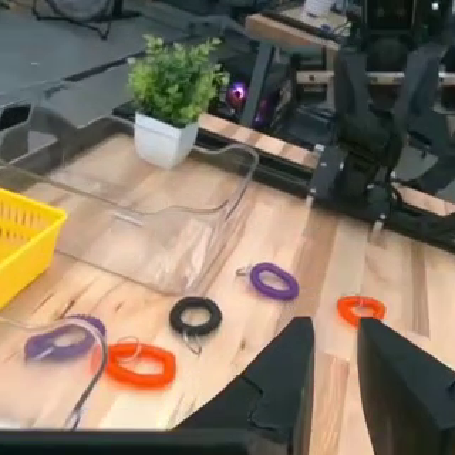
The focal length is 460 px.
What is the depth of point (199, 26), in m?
4.847
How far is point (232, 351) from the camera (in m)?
0.426
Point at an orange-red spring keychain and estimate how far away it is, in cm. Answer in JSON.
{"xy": [351, 303], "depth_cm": 53.5}
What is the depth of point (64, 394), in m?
0.346
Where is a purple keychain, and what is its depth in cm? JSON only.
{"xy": [41, 349], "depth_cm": 36.9}
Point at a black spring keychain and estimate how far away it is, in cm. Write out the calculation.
Position in the image: (189, 332)
Edges: (173, 306), (211, 332)
Size in pixels = sqrt((211 - 173)^2 + (332 - 306)^2) = 46 px
Physical size: about 4.6 cm
Distance = focal length * physical size / size in pixels = 460 * 4.6 / 46 = 46.0 cm
